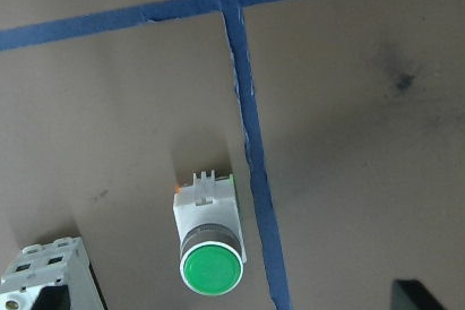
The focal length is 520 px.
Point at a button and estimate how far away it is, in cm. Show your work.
Location: (208, 235)
Endpoints: (178, 235), (242, 229)
Span in the image = √((242 - 178)² + (235 - 229)²) = 64 px
True span ≈ 3.0 cm
Depth = focal length · true span / span in the image = 520 · 3.0 / 64 = 24.4 cm
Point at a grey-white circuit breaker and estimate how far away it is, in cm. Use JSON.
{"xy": [52, 309], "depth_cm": 12.9}
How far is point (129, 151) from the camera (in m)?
0.273
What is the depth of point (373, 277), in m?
0.294
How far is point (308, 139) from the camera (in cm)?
27.0
